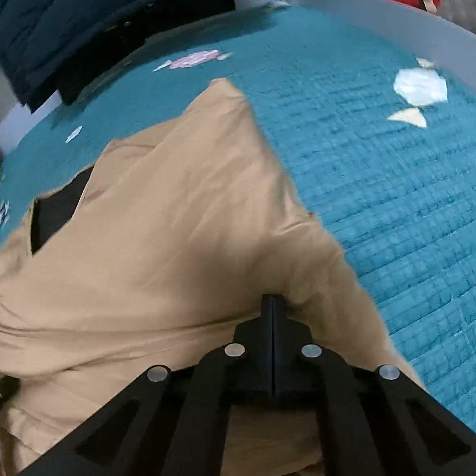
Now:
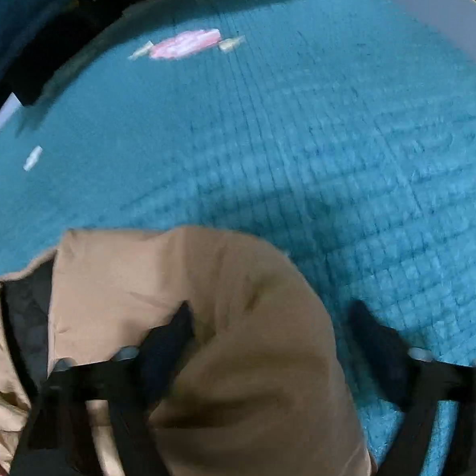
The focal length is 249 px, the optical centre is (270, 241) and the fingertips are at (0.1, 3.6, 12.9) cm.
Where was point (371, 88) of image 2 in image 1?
[307, 63]
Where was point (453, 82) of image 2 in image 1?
[367, 53]
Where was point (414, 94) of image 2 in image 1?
[335, 62]
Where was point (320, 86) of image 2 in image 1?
[275, 67]
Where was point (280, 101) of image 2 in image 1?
[251, 76]
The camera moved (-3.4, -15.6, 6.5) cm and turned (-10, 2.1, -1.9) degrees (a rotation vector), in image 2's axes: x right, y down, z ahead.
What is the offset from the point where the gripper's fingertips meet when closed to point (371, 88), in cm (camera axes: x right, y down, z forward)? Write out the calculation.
In image 1: (307, 63)
Lens distortion: too large to triangulate
Depth ≈ 16.0 cm
Right of the camera ≈ 8.1 cm
Down from the camera ≈ -12.4 cm
From the fingertips = (right, down, depth) - fingertips = (8.1, -12.4, 16.0) - (0.1, 3.6, 12.9) = (8.0, -16.0, 3.1) cm
Between the fingers? no
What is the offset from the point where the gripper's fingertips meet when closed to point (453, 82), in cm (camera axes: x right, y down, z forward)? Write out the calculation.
In image 1: (367, 53)
Lens distortion: too large to triangulate
Depth ≈ 15.3 cm
Right of the camera ≈ 17.8 cm
Down from the camera ≈ -15.4 cm
From the fingertips = (right, down, depth) - fingertips = (17.8, -15.4, 15.3) - (0.1, 3.6, 12.9) = (17.7, -19.0, 2.4) cm
Between the fingers? no
